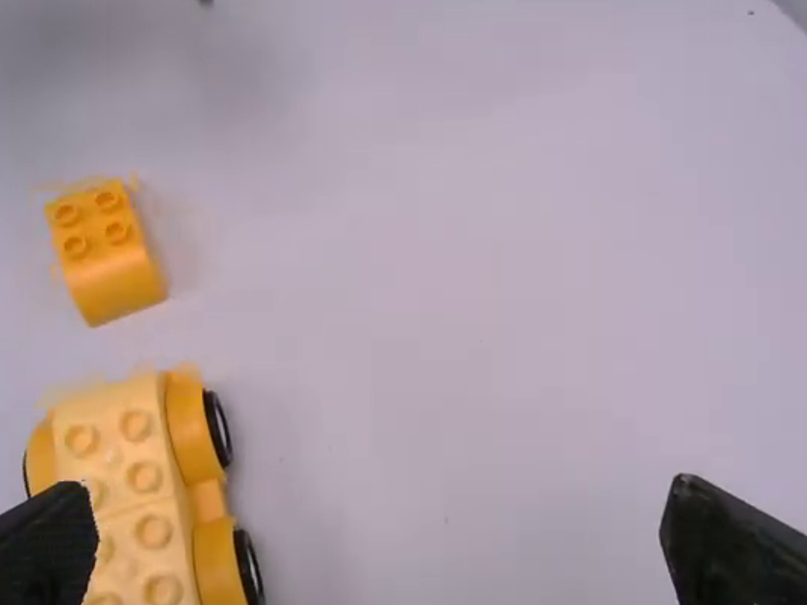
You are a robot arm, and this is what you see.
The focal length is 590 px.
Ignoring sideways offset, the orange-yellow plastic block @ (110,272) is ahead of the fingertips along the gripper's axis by 5.4 inches.
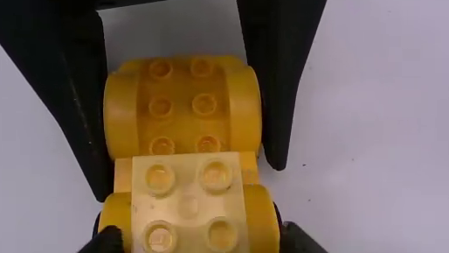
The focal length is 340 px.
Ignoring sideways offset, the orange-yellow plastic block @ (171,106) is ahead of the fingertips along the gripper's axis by 1.3 inches.
